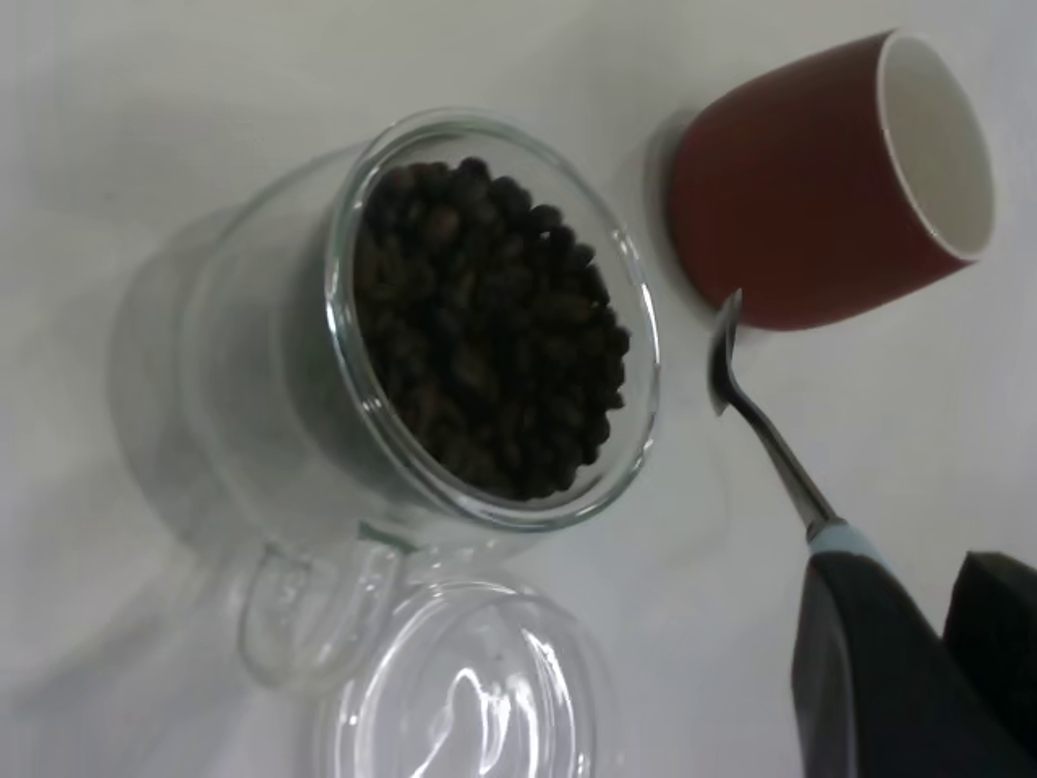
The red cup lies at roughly 12.4 inches from the camera.
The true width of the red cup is 4.4 inches.
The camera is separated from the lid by 10.7 inches.
